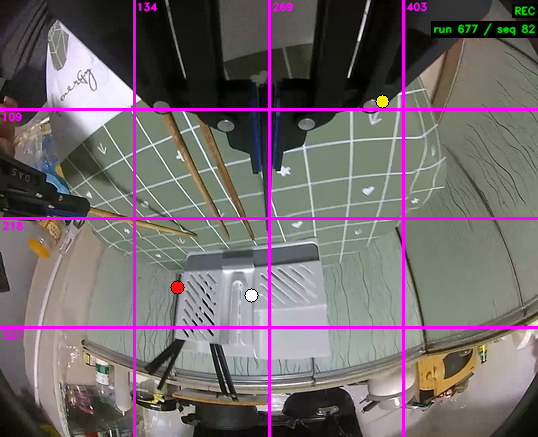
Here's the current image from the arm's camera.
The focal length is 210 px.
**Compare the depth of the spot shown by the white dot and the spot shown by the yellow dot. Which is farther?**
The spot shown by the white dot.

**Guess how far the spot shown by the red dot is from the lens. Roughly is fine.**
64 centimeters.

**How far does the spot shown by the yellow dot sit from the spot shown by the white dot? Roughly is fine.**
30 centimeters.

